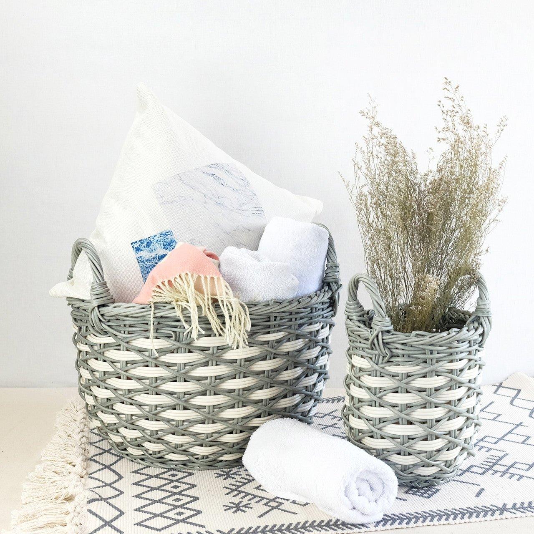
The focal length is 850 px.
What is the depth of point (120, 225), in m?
1.476
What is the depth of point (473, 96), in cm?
190.3
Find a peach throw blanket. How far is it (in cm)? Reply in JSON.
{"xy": [197, 293], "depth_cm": 130.6}
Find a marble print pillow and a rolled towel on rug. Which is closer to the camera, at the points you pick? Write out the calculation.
Marble print pillow: pixel (176, 202), depth ≈ 148.9 cm
Rolled towel on rug: pixel (320, 470), depth ≈ 123.4 cm
Comparison: 123.4 < 148.9
Closer: rolled towel on rug
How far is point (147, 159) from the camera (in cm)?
151.5
